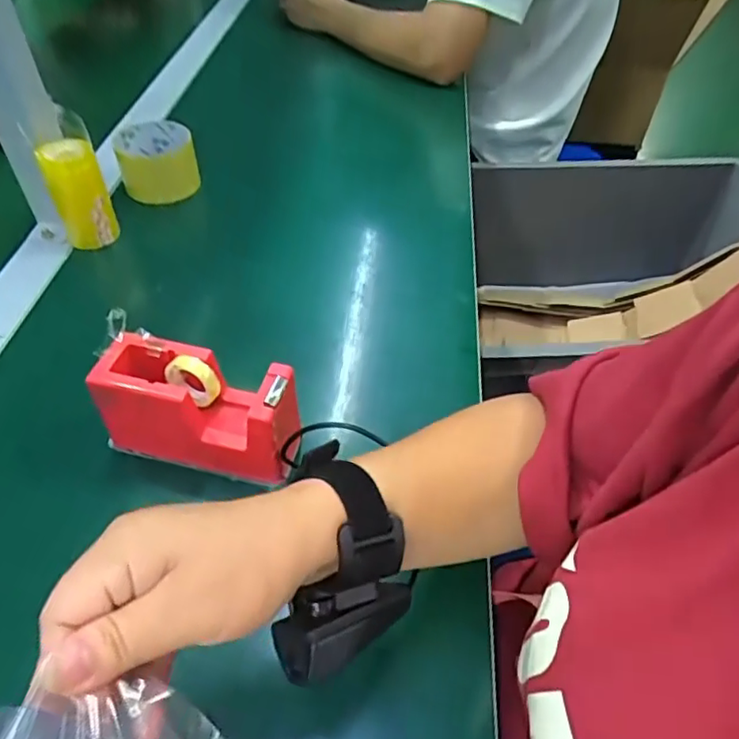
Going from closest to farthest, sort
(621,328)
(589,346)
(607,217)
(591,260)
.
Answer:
(589,346), (621,328), (607,217), (591,260)

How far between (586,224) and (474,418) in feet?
2.58

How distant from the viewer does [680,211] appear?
37.01 inches

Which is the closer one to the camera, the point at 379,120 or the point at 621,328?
the point at 621,328

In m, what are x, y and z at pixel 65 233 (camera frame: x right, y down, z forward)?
(-0.312, -0.139, 0.610)

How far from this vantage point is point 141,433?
41.3 cm

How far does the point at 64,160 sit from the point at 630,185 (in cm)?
77.2

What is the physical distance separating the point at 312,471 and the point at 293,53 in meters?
1.00

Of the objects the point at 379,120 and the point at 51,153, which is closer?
the point at 51,153

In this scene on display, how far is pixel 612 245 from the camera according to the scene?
104.1 cm

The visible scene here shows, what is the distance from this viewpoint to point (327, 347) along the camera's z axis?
1.60m

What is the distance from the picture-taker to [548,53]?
0.75m

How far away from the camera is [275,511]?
24.8 centimetres

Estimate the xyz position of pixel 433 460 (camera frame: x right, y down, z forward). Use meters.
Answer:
(0.034, 0.048, 0.312)

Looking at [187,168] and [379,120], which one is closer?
[187,168]

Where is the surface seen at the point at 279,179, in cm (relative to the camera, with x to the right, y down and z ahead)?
(-19.3, -40.9, 127.7)

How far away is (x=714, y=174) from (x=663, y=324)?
261 millimetres

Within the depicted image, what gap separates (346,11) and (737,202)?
690mm

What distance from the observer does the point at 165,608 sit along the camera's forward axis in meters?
0.22

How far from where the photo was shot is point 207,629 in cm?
22.0

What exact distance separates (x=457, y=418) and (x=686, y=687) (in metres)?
0.17

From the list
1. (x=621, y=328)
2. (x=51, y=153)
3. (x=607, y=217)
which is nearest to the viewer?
(x=51, y=153)

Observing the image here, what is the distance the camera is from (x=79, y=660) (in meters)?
0.20
